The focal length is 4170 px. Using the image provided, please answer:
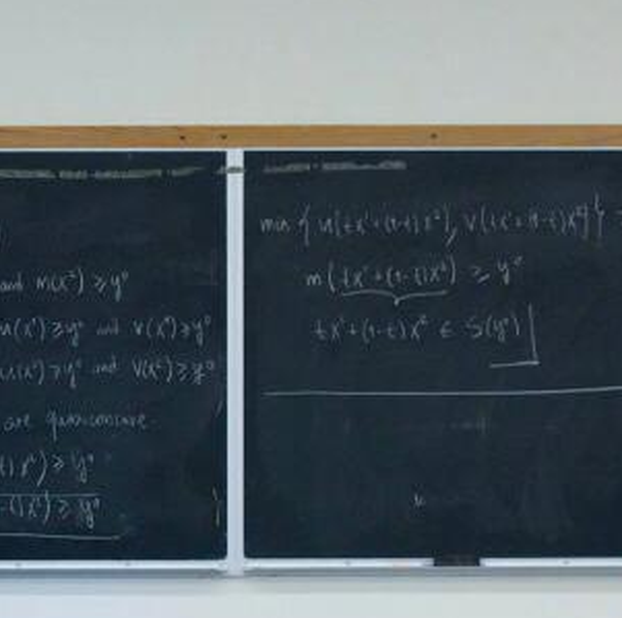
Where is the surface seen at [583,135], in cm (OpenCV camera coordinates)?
(81, -52, 1247)

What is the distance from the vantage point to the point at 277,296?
1239 centimetres

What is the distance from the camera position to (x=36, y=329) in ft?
40.5

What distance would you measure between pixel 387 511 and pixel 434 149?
108 centimetres

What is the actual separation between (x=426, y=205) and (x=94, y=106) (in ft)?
3.39

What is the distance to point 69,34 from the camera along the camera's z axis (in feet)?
40.8

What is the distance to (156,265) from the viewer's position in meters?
12.4

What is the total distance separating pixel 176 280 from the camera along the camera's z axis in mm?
12385

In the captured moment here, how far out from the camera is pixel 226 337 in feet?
40.7

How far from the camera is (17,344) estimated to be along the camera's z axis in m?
12.4

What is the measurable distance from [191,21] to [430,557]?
175 centimetres

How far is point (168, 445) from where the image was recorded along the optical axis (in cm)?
1237

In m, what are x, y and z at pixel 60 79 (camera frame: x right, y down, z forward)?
(-0.75, -0.68, 12.44)

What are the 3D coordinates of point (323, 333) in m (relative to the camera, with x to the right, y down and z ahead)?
(0.04, 0.07, 12.40)

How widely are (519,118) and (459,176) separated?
0.86ft

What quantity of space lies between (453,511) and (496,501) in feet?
0.44

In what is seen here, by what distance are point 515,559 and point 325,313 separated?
3.03ft

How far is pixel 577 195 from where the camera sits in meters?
12.5
